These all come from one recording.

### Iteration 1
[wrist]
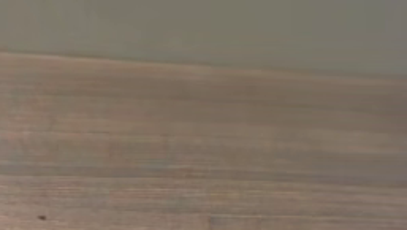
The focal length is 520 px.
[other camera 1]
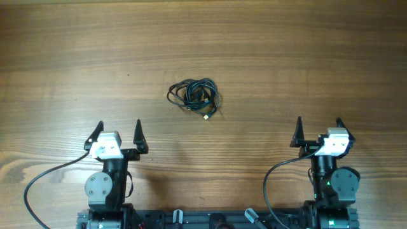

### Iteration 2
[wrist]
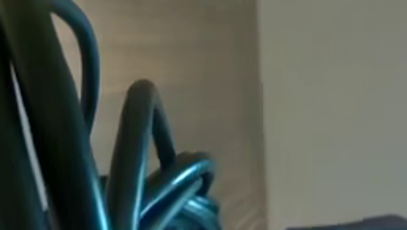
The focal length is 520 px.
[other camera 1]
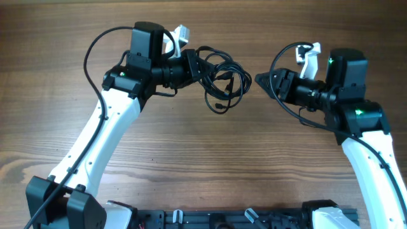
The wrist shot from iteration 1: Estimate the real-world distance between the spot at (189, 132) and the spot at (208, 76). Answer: Around 136 mm
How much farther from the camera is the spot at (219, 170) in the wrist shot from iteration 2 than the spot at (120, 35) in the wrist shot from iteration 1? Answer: 141 mm
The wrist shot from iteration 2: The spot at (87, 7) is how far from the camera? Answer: Around 480 mm
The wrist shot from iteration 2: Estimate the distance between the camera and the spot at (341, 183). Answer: Around 887 mm
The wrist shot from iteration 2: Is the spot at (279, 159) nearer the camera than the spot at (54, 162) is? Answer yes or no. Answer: No
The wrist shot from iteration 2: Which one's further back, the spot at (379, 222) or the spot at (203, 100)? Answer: The spot at (203, 100)
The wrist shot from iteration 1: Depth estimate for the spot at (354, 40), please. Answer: Around 656 mm
